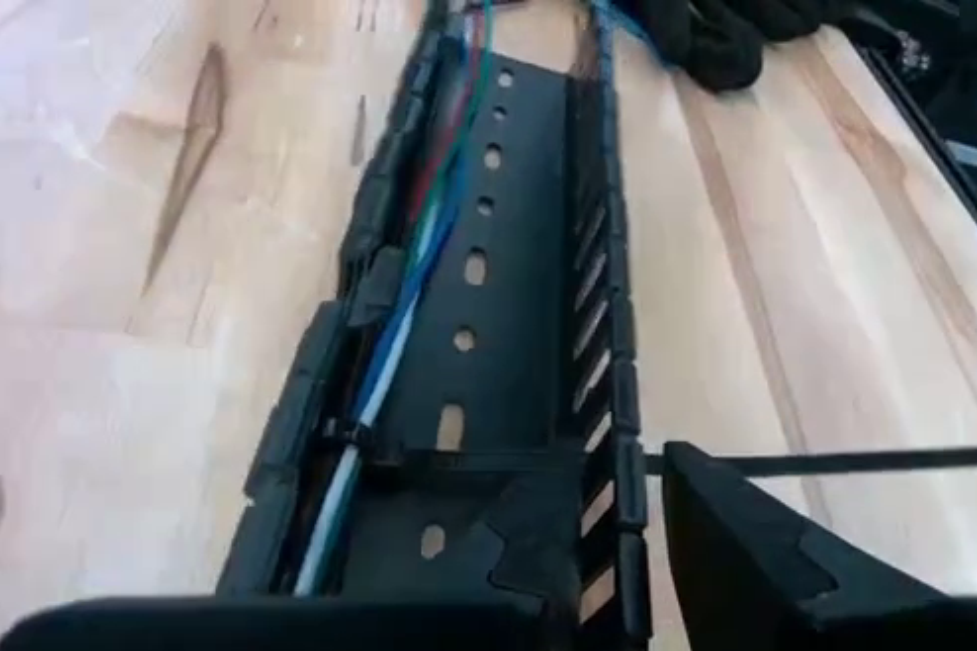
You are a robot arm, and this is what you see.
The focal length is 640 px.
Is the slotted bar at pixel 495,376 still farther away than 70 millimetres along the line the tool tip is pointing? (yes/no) No
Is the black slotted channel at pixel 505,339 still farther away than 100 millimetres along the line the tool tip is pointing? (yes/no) No
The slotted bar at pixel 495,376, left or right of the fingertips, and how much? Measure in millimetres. Left by 26 millimetres
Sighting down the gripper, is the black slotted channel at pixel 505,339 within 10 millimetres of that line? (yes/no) No
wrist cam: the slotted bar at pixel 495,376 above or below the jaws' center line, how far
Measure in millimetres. Up by 5 millimetres
